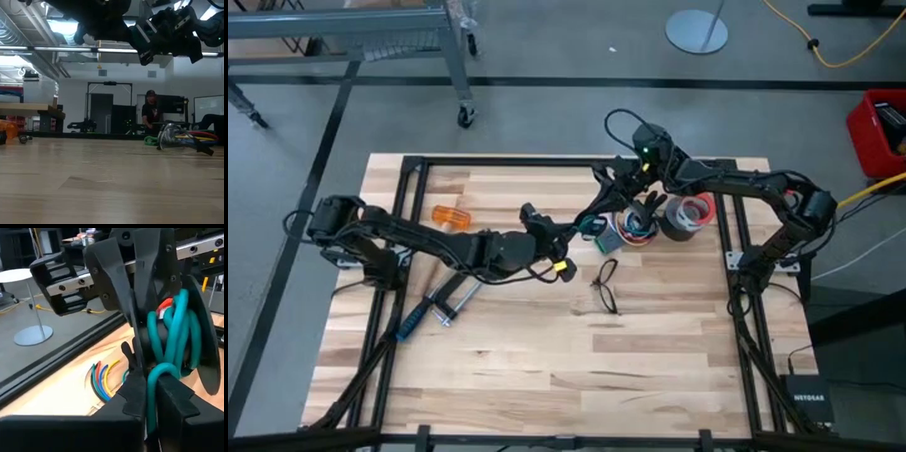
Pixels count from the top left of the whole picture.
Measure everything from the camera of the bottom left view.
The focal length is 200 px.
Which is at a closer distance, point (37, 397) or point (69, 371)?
point (37, 397)

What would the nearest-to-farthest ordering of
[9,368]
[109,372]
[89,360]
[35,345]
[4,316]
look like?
[109,372] → [89,360] → [9,368] → [35,345] → [4,316]

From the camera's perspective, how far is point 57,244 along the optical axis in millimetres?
5098

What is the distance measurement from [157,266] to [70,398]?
0.316m

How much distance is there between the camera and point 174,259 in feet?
0.510

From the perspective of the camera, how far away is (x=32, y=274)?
19.0cm

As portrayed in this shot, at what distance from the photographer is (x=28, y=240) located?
4476 millimetres

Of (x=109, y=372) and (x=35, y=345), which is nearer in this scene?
(x=109, y=372)

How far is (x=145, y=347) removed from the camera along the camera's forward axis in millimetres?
108

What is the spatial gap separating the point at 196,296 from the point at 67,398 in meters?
0.347

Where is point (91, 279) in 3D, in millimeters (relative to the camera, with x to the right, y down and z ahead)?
(-19, -55, 187)

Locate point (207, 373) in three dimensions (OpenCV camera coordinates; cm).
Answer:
(5.5, 1.9, 11.3)

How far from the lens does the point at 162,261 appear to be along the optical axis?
15.7 centimetres

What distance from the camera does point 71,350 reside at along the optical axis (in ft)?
1.649

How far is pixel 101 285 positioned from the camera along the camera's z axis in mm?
173

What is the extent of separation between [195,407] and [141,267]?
0.104m

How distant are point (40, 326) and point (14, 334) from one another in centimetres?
33.6

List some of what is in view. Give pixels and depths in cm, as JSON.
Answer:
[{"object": "black disc", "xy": [207, 359], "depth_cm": 10.8}, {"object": "teal coil", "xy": [152, 388], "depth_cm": 8.7}]
